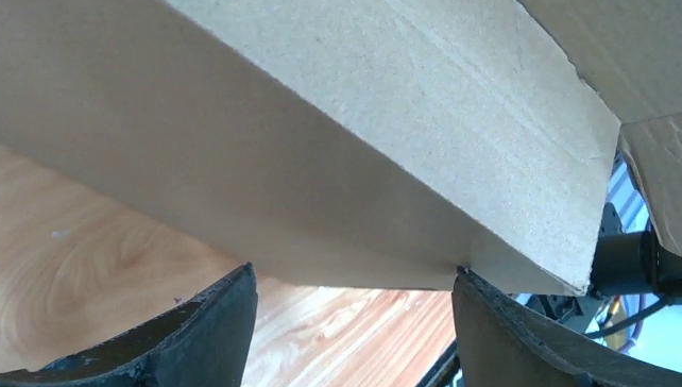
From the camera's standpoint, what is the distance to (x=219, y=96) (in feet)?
0.36

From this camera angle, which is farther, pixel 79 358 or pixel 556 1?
pixel 556 1

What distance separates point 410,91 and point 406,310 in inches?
9.40

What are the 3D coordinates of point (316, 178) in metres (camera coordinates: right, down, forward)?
(-0.007, -0.004, 0.132)

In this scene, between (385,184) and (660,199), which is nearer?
(385,184)

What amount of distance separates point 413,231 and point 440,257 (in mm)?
18

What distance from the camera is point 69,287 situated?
8.34 inches

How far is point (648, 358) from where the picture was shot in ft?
1.70

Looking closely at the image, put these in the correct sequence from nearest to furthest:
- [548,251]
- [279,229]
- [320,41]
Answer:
[320,41] → [548,251] → [279,229]

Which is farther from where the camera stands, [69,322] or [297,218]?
[69,322]

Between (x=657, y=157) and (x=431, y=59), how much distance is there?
0.10 meters

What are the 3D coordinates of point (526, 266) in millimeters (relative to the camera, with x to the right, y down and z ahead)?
(54, 21, 130)

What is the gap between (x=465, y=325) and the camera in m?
0.13

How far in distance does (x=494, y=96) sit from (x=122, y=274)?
191mm

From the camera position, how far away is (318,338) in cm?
27.8

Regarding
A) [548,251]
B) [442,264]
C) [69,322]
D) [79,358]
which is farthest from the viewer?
[69,322]

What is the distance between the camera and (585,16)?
13.6cm

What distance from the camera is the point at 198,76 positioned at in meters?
0.10

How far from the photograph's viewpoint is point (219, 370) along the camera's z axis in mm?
107

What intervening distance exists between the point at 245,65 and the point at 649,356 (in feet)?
2.04

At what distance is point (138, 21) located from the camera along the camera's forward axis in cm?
9.4

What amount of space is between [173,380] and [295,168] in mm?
66

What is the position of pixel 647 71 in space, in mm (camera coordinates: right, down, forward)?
(97, -38, 143)
